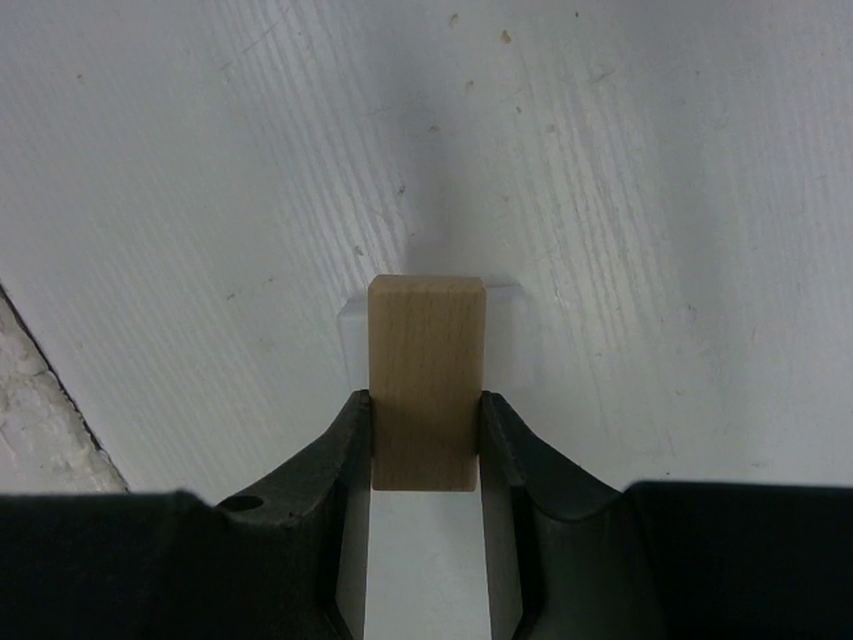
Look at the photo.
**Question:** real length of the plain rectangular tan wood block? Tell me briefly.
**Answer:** 0.056 meters, roughly.

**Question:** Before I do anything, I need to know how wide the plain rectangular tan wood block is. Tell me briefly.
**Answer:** Around 0.028 meters, I'd say.

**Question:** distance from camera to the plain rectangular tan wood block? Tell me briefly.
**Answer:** 0.128 meters, roughly.

